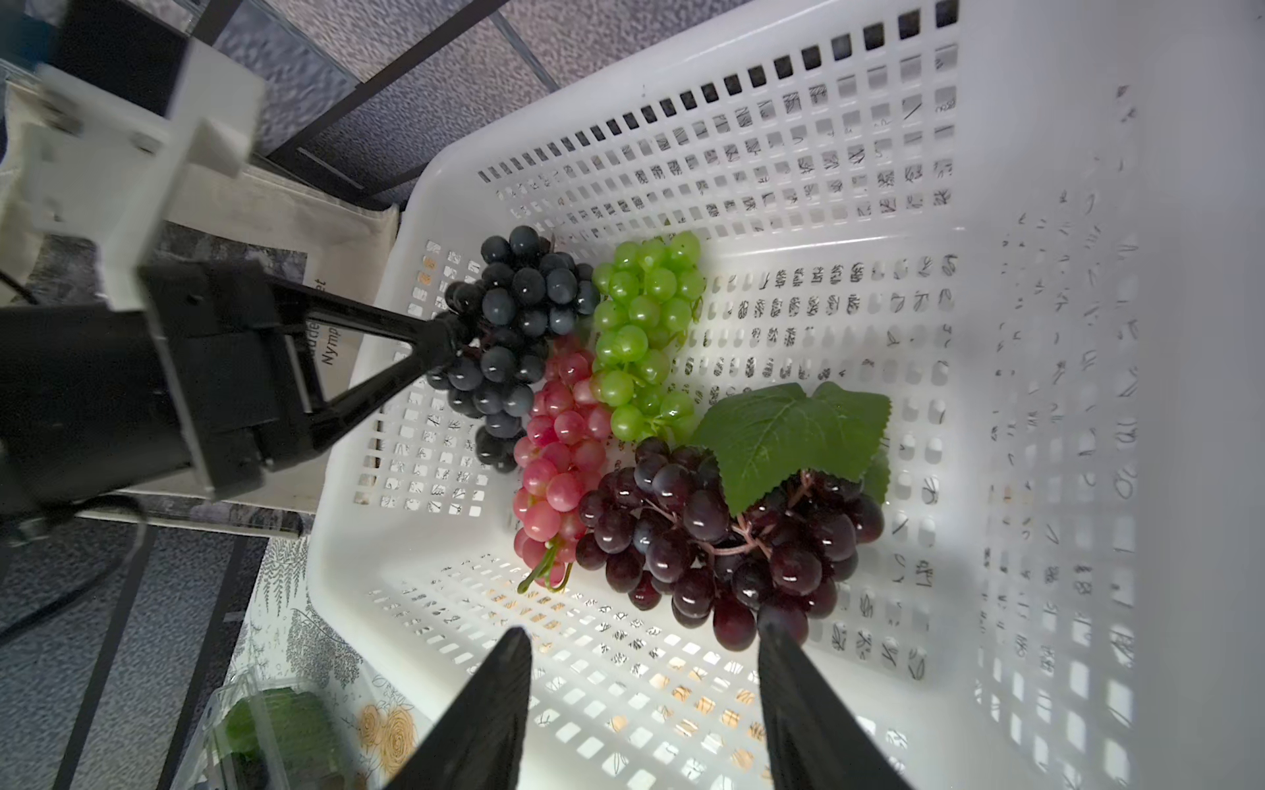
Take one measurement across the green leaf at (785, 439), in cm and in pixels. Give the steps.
Physical size ≈ 6.4 cm
Edges: (717, 460), (889, 409)
Apparent size = √((889 - 717)² + (460 - 409)²) = 179 px
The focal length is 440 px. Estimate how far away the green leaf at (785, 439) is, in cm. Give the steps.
Depth = focal length × physical size / apparent size = 440 × 6.4 / 179 = 15.7 cm
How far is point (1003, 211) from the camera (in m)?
0.18
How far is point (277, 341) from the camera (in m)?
0.14
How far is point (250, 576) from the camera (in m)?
0.58
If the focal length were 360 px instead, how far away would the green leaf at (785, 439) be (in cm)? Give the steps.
Depth = focal length × physical size / apparent size = 360 × 6.4 / 179 = 12.9 cm
